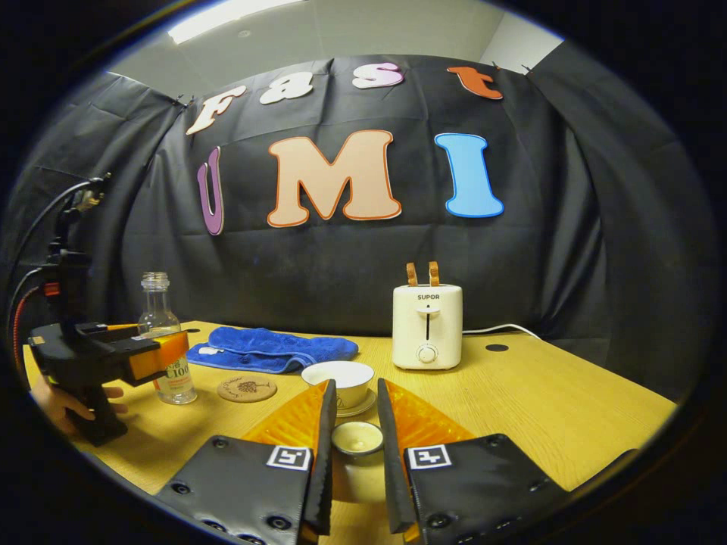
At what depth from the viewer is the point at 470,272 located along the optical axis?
0.598 meters

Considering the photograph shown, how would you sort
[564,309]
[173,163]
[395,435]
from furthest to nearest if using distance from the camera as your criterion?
[173,163]
[564,309]
[395,435]

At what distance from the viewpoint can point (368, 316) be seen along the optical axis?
2.226 feet

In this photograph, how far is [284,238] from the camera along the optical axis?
0.670 m

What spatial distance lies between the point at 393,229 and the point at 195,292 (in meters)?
0.744

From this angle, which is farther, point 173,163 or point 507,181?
point 173,163

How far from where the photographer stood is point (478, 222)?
58.7 centimetres

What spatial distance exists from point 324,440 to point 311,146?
781mm

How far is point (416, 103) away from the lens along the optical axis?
1.969ft

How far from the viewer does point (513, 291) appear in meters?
0.572

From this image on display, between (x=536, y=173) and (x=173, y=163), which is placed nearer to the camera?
(x=536, y=173)

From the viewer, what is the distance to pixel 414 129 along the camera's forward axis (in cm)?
60.4

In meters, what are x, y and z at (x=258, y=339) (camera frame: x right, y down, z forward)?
(-0.246, 0.178, 0.507)

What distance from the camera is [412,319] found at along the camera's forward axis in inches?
15.89

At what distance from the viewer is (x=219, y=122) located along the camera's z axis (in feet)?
2.268

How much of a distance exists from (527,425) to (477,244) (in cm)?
51.8

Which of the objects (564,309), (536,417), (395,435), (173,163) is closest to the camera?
(395,435)

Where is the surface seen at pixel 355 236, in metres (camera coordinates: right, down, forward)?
(-0.021, -0.111, 0.644)

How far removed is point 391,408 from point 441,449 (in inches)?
1.70

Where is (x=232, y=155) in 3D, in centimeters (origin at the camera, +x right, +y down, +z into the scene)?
(-46.2, -47.9, 67.2)

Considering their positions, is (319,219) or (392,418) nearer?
(392,418)

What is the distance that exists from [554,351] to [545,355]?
0.128ft

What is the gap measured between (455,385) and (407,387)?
7.7 cm
